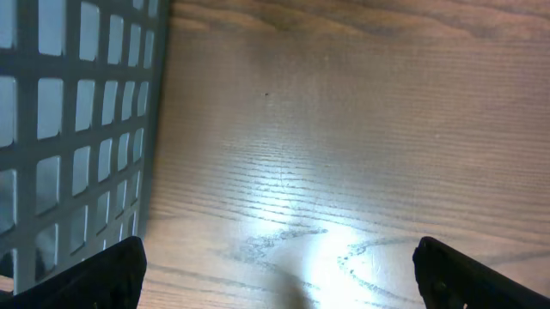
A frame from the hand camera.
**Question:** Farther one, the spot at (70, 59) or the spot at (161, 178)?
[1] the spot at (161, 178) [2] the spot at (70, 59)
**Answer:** [1]

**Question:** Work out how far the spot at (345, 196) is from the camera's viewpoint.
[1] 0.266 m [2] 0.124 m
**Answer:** [1]

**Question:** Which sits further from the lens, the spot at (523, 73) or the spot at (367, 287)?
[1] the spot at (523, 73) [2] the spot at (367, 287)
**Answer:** [2]

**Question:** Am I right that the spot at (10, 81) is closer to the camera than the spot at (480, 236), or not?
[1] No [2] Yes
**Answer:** [2]

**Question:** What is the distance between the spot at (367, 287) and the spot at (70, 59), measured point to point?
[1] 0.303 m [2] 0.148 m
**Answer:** [1]

